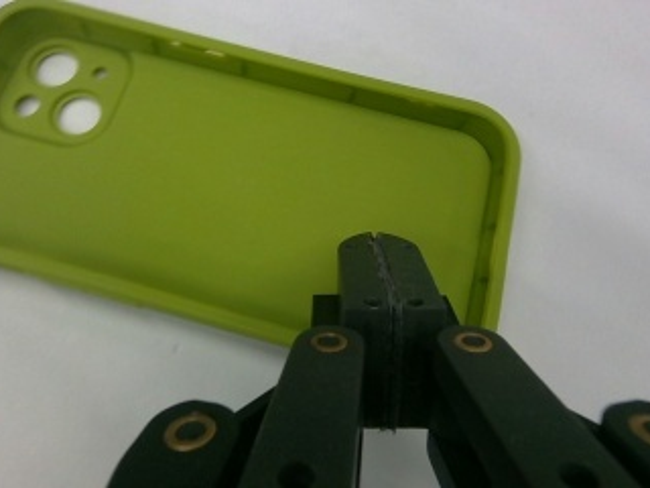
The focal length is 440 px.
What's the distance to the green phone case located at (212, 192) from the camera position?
12.4 cm.

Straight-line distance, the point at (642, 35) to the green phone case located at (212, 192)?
14.9 cm.

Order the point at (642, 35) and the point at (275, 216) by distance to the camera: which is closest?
The point at (275, 216).

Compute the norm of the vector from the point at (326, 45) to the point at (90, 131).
7.6 cm.

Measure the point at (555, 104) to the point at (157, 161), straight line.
12.2 cm.

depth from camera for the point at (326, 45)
14.1 cm.

